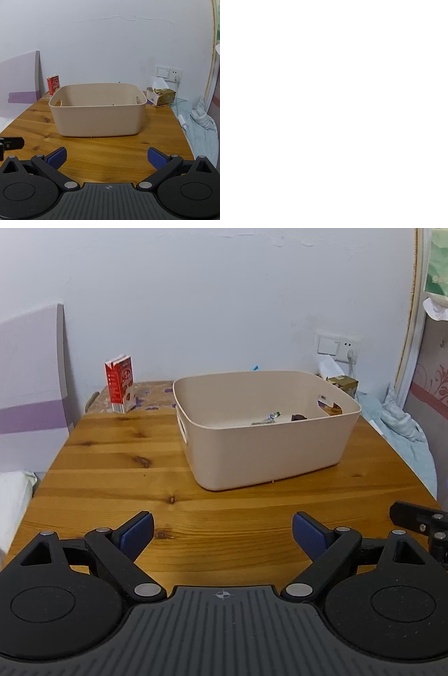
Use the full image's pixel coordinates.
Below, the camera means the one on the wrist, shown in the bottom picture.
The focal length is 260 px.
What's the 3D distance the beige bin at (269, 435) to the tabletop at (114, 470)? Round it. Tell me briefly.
0.28 m
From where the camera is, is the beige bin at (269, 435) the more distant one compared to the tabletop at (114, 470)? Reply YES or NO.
NO
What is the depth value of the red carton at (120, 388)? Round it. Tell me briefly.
0.55 m, roughly.
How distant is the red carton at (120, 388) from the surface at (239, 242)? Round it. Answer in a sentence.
They're about 0.53 m apart.
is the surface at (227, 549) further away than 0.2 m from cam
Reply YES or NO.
YES
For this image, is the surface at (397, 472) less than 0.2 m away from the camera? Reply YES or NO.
NO
